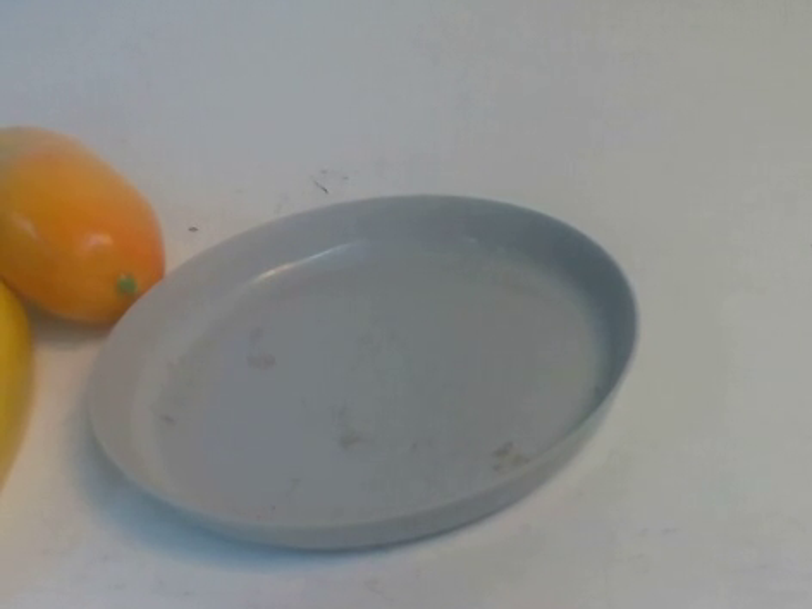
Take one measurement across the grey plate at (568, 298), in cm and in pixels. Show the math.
Actual span ≈ 19.3 cm
Edge pixels: (89, 430), (638, 320)
Apparent span = √((638 − 89)² + (430 − 320)²) = 560 px
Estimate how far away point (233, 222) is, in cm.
48.6
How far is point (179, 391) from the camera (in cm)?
39.1
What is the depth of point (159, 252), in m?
0.428
